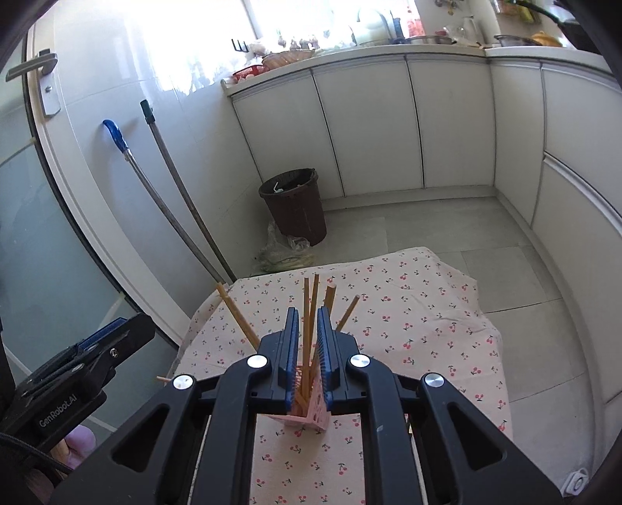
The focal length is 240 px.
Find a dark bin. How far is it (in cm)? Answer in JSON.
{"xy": [294, 207], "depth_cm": 94.6}
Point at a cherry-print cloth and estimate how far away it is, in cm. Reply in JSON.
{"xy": [418, 318], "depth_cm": 37.2}
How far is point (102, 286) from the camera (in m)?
0.333
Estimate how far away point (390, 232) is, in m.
1.011
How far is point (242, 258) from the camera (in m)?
0.994
